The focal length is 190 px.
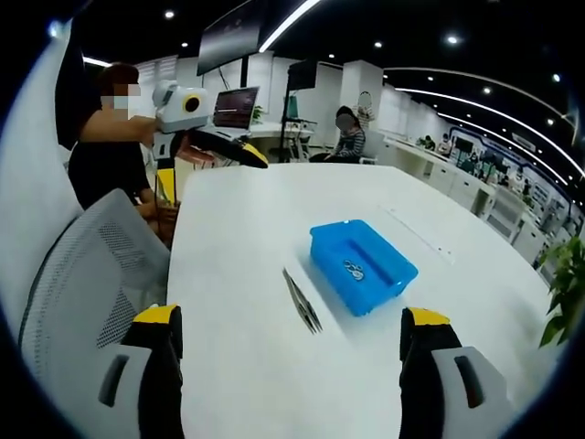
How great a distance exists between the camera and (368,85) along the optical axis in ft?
10.713

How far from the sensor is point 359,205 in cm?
55.7

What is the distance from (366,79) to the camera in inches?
124.39

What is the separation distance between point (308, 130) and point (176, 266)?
2433 millimetres

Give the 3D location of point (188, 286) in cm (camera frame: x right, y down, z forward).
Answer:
(-16.6, 10.0, 26.1)

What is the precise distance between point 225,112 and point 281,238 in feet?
2.838

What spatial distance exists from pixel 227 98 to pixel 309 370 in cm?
115.2

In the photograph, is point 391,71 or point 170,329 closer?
point 170,329

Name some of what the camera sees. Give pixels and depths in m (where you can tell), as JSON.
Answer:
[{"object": "flat monitor", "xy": [235, 107], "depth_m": 0.825}, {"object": "grey mesh-backed office chair", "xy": [83, 265]}, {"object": "seated person", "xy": [347, 137]}]

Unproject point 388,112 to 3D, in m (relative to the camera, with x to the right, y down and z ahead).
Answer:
(2.555, -3.001, 4.172)

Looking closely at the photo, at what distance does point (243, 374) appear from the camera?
0.543 ft

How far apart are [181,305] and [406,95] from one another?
647.5 cm

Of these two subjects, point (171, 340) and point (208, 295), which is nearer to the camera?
point (171, 340)

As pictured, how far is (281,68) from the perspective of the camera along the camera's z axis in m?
3.516

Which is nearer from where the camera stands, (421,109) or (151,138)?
(151,138)

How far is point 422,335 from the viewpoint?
0.066 m

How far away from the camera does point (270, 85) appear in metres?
3.694

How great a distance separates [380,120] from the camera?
4.212 m
